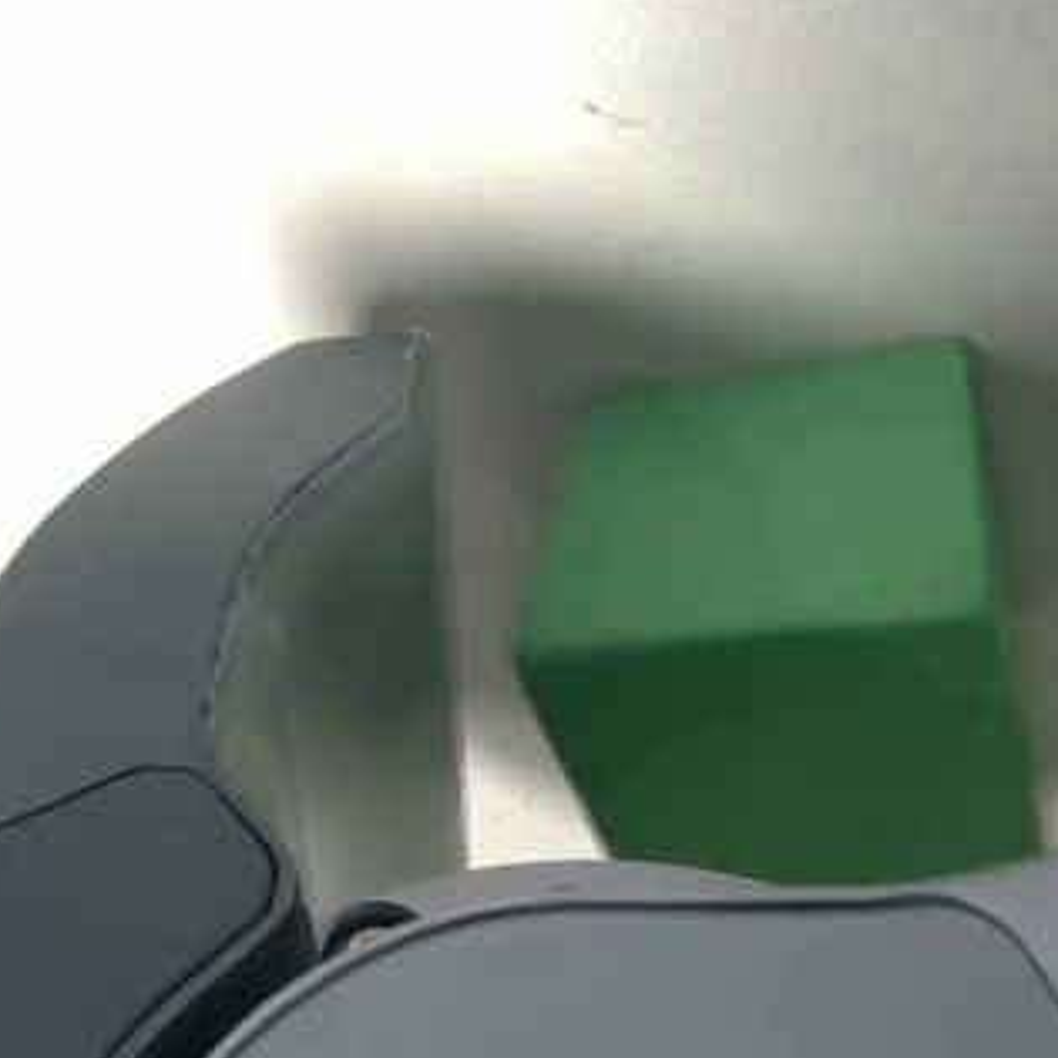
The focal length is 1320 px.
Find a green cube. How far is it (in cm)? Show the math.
Location: (760, 633)
Edges: (523, 673), (1001, 599)
Size in the image = √((1001 - 523)² + (673 - 599)²) = 484 px
True size ≈ 3.9 cm
Distance = focal length · true size / size in the image = 1320 · 3.9 / 484 = 10.6 cm
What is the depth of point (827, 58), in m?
0.117
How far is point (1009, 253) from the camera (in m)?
0.123
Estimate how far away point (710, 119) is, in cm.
12.3
